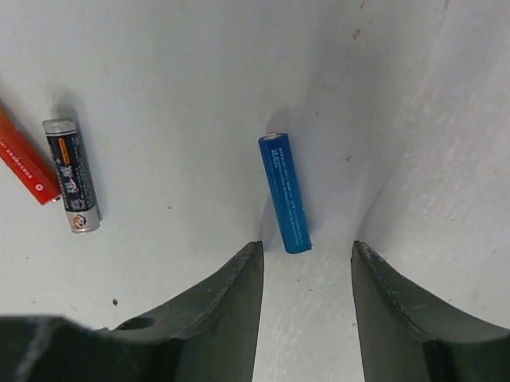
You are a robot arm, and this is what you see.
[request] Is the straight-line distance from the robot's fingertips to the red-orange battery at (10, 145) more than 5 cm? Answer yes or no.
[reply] yes
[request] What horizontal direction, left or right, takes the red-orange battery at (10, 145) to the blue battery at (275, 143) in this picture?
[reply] right
